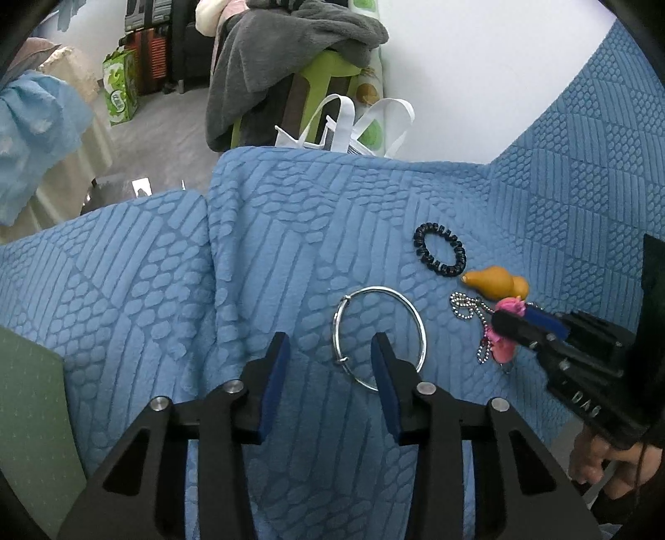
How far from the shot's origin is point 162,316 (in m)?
0.114

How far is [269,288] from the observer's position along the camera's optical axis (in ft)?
0.455

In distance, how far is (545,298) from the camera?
0.743ft

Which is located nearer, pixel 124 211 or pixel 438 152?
pixel 124 211

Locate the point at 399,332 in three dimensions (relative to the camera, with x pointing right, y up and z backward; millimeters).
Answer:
(43, -36, -151)

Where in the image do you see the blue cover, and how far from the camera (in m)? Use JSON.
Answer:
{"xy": [291, 233], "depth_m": 0.161}

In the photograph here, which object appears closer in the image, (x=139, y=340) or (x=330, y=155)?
(x=139, y=340)

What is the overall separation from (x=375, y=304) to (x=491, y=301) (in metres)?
0.119

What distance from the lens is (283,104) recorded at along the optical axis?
57.3 centimetres

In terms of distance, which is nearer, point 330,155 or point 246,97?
point 330,155

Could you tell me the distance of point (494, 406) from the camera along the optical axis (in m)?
0.061

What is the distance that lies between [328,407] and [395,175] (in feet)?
0.693

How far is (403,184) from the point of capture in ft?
0.752

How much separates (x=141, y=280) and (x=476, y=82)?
0.606m

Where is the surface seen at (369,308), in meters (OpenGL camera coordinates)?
(0.024, -0.020, -0.152)

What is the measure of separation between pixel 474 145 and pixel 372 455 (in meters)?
0.538

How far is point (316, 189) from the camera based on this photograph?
0.609 feet

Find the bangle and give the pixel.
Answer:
(423, 336)

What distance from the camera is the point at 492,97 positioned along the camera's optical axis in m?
0.325
